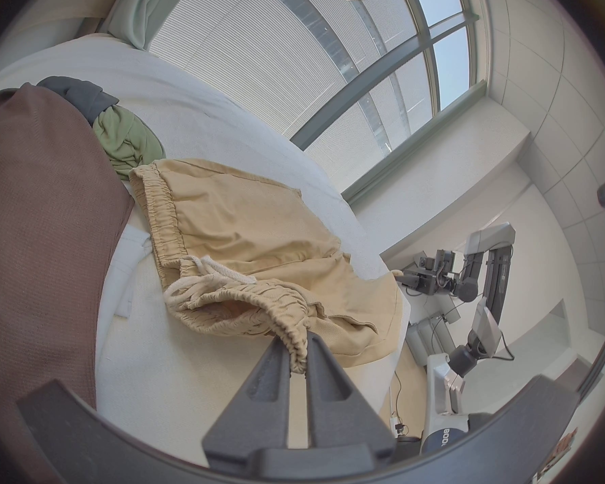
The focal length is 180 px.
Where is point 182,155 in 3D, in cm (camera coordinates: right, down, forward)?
(-20.2, -14.7, 23.9)

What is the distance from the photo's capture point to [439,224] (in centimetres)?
211.7

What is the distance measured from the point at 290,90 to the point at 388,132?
3.827 feet

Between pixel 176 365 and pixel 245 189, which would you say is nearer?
pixel 176 365

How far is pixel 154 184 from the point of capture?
0.471ft

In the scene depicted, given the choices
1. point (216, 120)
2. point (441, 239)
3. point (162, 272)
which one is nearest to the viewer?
point (162, 272)

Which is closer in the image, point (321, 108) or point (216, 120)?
point (216, 120)

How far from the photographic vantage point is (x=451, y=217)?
2.02 meters

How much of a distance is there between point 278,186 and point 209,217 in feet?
1.01

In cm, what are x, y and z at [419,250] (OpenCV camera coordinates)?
(168.6, 12.4, 226.2)

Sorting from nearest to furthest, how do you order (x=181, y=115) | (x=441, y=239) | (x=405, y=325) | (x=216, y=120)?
1. (x=181, y=115)
2. (x=216, y=120)
3. (x=405, y=325)
4. (x=441, y=239)

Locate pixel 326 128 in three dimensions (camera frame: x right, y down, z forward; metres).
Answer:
(0.208, -0.940, 1.300)

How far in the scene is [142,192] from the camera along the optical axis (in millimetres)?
147

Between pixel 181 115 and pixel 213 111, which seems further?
pixel 213 111

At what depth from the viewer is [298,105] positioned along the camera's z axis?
3.754 feet

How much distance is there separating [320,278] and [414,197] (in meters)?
2.01

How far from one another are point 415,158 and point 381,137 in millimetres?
529

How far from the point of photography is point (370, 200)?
2.08 m

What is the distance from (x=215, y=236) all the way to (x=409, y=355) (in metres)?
2.63

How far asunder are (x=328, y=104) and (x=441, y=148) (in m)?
1.46

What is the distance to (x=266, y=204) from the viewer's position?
348 millimetres

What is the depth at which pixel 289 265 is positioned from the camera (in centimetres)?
27.9

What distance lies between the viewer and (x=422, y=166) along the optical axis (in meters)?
1.72
